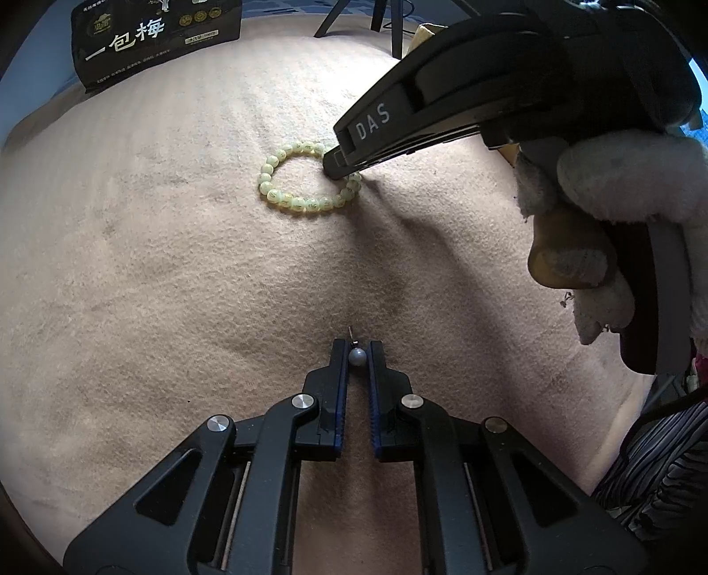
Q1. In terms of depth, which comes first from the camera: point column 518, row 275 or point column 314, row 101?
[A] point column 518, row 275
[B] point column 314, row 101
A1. A

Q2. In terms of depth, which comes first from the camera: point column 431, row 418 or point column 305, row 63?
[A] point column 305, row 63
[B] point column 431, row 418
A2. B

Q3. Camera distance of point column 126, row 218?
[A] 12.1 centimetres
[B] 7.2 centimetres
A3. A

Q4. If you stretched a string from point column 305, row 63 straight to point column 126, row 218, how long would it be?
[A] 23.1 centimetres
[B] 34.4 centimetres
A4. A

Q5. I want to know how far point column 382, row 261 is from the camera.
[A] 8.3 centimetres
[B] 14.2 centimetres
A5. B

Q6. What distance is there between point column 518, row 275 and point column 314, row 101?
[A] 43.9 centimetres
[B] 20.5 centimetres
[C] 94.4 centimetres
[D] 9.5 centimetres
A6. B

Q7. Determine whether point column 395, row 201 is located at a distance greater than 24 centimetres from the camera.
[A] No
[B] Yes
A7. A

